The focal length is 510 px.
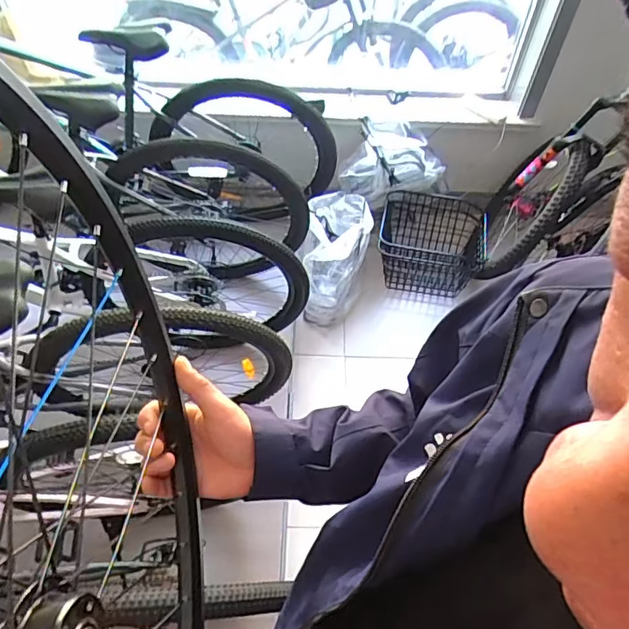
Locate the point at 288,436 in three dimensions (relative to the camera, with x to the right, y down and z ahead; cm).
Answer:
(-2.5, 12.0, 49.7)

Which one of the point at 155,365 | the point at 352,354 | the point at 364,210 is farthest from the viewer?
the point at 352,354

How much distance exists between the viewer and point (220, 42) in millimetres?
2114

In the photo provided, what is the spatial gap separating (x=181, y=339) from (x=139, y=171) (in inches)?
25.13

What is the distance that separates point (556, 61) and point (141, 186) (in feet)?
4.43

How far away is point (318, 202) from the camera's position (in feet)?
5.45

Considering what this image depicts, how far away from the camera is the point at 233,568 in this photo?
133.8 cm

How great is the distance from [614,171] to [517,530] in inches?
60.22

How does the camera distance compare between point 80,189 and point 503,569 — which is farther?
point 80,189

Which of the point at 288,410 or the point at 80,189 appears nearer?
the point at 80,189

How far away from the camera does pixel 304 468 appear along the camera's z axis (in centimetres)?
49.3

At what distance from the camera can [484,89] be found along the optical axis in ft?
5.84

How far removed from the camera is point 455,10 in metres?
1.70

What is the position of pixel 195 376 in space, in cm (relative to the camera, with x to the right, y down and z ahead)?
(-11.3, 5.9, 48.2)

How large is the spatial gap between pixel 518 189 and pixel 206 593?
146.8 centimetres

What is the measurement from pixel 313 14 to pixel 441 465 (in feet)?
6.04

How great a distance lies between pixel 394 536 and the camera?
29.1cm

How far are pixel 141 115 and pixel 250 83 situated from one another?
47.3 centimetres

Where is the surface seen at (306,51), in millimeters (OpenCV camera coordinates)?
(-29, -1012, 1943)

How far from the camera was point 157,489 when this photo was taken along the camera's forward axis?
0.49 meters

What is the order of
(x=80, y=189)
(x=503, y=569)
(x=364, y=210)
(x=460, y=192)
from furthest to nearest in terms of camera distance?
(x=460, y=192), (x=364, y=210), (x=80, y=189), (x=503, y=569)

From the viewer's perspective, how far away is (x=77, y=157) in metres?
0.33
